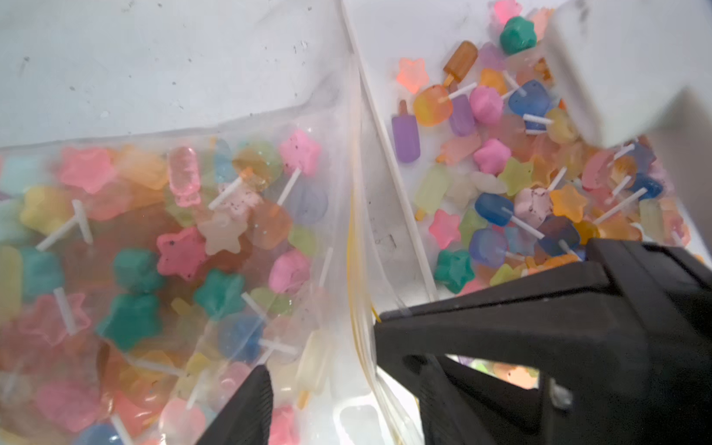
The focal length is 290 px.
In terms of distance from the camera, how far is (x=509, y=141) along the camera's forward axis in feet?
0.613

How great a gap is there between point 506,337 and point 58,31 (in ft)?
0.779

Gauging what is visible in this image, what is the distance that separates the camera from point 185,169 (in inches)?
5.54

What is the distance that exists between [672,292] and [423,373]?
0.232 feet

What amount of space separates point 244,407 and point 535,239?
0.173 metres

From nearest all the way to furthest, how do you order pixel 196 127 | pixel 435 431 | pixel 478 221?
1. pixel 435 431
2. pixel 196 127
3. pixel 478 221

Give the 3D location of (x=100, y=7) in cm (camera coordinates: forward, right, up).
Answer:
(15.0, -13.6, 10.7)

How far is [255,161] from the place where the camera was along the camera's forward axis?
0.153m

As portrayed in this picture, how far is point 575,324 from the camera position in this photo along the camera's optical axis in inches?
2.90

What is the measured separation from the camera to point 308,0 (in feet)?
0.579

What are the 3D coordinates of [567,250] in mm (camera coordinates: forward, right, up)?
(179, 128, -16)

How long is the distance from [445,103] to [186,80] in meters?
0.150

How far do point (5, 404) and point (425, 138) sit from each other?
23.0 cm

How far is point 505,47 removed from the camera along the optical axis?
19.6 cm

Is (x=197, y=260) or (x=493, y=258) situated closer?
(x=197, y=260)

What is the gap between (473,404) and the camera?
10.7 cm

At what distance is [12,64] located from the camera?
13.9 cm

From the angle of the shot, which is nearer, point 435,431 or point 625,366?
point 625,366

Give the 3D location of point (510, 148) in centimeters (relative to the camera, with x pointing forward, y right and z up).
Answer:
(18.7, 9.8, 4.4)

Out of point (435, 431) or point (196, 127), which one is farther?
point (196, 127)

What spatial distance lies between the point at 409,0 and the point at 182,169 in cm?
17.0

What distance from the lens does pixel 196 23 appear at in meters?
0.161

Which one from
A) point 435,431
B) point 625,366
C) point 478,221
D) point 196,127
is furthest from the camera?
point 478,221
